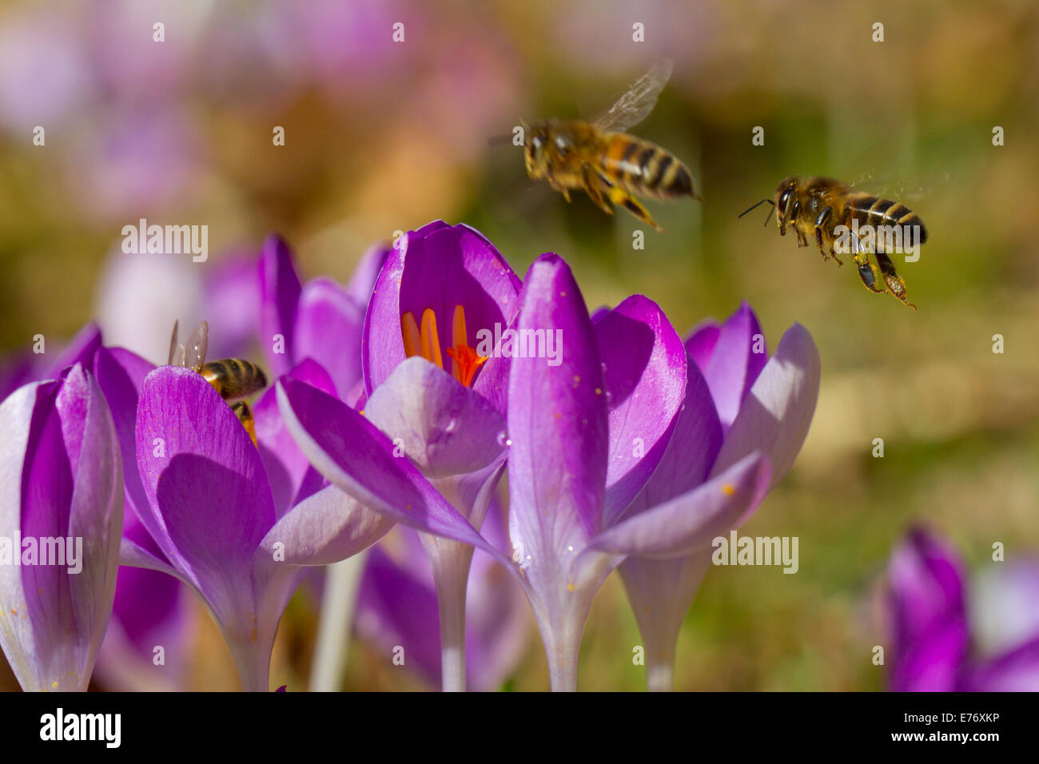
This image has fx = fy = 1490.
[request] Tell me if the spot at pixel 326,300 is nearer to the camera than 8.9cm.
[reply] Nope.
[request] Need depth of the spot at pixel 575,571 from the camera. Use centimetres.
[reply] Approx. 11.7cm.
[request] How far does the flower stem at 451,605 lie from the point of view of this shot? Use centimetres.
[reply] Approx. 12.3cm.
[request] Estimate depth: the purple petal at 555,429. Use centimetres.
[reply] Approx. 11.1cm.
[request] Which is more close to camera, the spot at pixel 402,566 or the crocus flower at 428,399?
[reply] The crocus flower at 428,399.
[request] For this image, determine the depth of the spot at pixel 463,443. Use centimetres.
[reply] Approx. 11.4cm.
